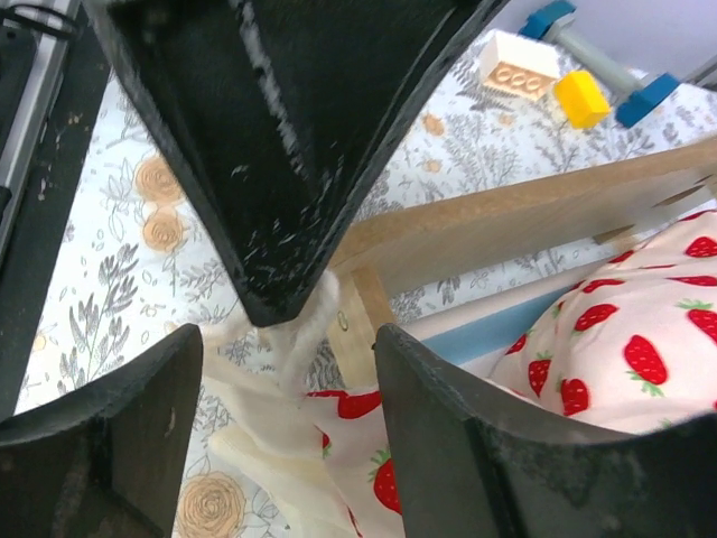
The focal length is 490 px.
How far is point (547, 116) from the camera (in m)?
0.470
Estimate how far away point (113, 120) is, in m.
0.349
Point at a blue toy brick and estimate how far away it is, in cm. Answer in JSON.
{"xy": [653, 94], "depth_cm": 47.6}
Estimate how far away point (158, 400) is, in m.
0.100
